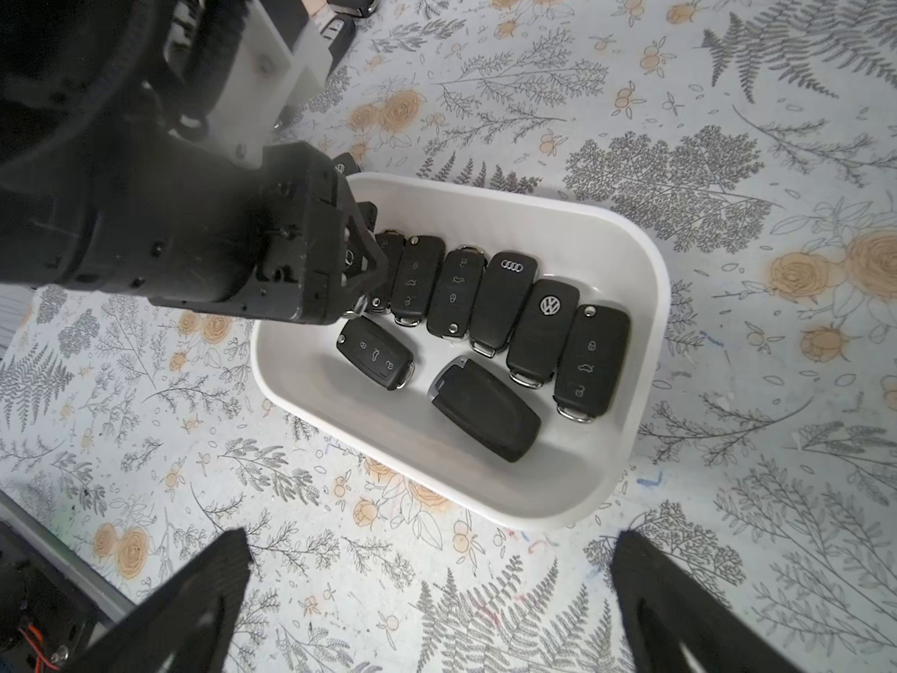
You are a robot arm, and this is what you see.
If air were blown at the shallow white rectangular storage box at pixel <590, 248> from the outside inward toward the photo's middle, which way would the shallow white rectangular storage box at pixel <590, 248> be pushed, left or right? left
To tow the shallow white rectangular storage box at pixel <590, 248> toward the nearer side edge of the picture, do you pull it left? no
